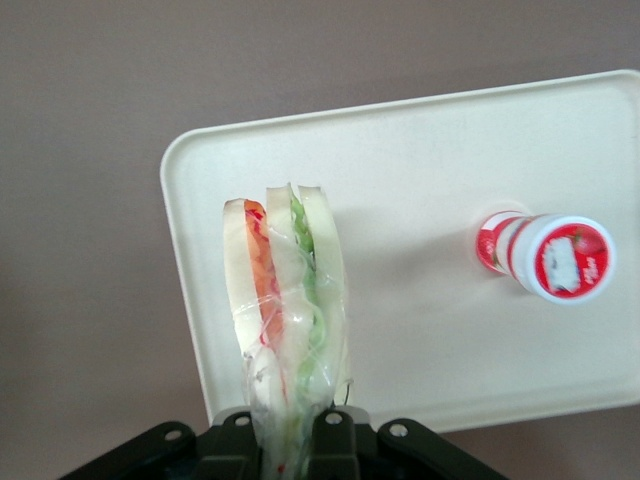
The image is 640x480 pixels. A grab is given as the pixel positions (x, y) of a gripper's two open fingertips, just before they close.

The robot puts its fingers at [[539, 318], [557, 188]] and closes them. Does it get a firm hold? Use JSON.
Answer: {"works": true}

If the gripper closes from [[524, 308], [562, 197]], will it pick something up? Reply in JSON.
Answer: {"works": true}

